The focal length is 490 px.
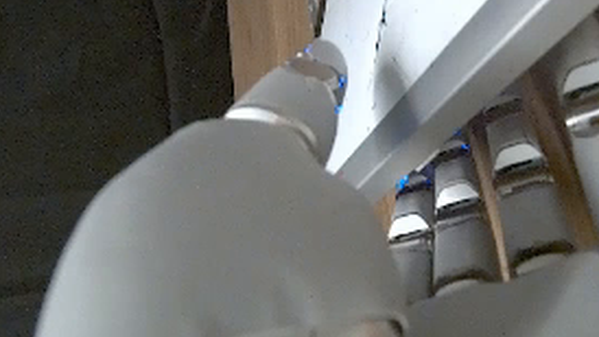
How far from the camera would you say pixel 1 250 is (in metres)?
0.528

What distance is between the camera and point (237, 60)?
65.4 centimetres

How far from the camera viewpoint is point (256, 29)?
0.581 m

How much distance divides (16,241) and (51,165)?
81 millimetres

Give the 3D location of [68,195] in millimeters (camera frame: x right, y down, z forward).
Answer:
(-237, 27, 567)

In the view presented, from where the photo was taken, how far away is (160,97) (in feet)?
2.115

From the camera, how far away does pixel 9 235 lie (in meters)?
0.535

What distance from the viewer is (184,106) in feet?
2.134

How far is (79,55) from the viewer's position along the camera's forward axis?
0.633 metres

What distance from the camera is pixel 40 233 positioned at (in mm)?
544

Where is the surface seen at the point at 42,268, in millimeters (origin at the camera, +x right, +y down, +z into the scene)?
(-247, 90, 532)

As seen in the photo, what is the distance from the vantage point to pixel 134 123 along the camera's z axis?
24.45 inches

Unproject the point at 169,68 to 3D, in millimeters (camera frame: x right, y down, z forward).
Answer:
(-161, -118, 665)
